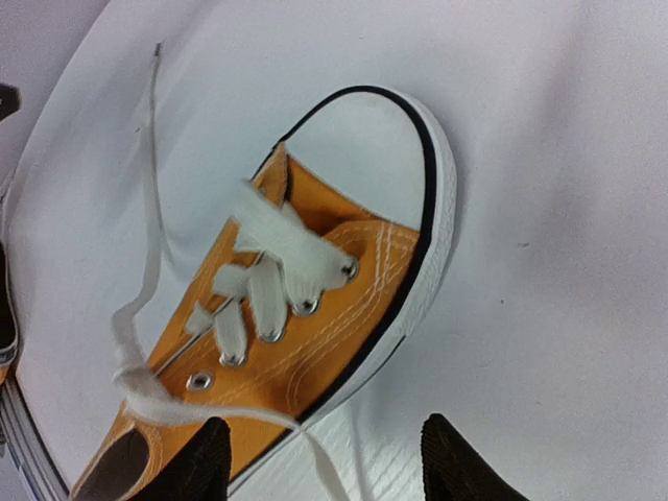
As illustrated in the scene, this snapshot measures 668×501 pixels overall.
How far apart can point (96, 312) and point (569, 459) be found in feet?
1.008

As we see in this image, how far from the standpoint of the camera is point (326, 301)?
4.50 inches

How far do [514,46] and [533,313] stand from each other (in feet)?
0.422

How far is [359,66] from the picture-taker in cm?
17.7

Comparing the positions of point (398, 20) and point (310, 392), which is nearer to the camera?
point (310, 392)

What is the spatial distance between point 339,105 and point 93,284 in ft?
0.777

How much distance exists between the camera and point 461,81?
15.2cm

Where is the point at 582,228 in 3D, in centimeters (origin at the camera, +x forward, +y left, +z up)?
(12.0, -10.4, 0.9)

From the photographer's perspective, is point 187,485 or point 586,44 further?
point 586,44

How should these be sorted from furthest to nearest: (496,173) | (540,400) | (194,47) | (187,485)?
(194,47)
(496,173)
(540,400)
(187,485)

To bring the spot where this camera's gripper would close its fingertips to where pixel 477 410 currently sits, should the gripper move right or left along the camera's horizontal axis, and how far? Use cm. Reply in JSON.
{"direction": "right", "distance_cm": 5.8}

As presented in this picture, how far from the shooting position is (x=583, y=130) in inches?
4.88

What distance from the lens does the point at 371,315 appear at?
0.115 meters

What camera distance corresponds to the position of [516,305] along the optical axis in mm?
127

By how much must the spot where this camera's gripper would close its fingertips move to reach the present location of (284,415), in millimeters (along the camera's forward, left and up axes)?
(27, 17, -8)

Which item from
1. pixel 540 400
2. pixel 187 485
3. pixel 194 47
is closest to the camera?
pixel 187 485

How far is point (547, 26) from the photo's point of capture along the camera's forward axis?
136 millimetres

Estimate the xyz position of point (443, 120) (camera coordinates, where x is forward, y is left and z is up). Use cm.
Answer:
(15.3, -5.4, 6.0)

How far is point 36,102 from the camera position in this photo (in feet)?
1.322

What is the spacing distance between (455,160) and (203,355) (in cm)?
12.9

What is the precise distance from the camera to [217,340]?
0.116 meters

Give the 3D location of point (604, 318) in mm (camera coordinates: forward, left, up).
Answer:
(110, -109, -26)

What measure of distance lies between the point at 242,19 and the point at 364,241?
221 millimetres

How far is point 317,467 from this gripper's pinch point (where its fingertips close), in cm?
7.3

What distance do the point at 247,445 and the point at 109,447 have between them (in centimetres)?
7.1

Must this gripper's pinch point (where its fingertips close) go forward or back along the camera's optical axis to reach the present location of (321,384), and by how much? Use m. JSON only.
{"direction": "forward", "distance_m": 0.026}

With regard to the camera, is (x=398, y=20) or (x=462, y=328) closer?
(x=462, y=328)
